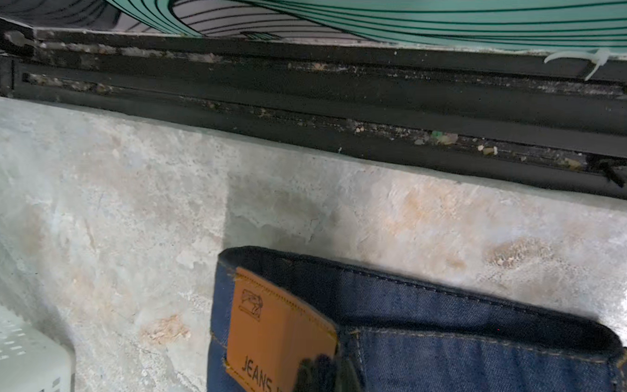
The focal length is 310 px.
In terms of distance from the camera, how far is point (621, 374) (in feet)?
0.42

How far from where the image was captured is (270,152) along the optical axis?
196 mm

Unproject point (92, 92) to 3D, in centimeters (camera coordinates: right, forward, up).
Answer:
(-20.2, 28.7, 8.8)

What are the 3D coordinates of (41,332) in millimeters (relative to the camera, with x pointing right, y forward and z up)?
(-261, 299, -122)

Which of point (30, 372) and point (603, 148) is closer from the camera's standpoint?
point (603, 148)

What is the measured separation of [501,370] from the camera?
142mm

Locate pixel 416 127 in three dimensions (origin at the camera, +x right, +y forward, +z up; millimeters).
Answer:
(59, 178, 37)

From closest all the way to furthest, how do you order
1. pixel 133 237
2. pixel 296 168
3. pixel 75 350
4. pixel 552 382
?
pixel 552 382, pixel 296 168, pixel 133 237, pixel 75 350

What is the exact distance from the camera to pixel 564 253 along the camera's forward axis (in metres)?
0.14

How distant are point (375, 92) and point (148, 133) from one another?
16.7cm

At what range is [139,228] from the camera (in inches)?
9.60

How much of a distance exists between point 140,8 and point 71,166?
0.14m

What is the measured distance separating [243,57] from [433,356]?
212 millimetres

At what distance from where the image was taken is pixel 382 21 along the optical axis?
0.17 m

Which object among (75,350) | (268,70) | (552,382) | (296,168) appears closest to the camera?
(552,382)

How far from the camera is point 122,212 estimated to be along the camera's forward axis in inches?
9.86

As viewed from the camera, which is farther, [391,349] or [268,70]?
[268,70]

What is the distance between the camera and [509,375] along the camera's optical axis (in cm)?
14.0

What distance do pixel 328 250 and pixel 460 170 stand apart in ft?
0.28

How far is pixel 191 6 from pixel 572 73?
0.720 feet

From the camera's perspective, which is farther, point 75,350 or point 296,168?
point 75,350

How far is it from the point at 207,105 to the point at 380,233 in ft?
0.52

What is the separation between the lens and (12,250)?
0.31 m
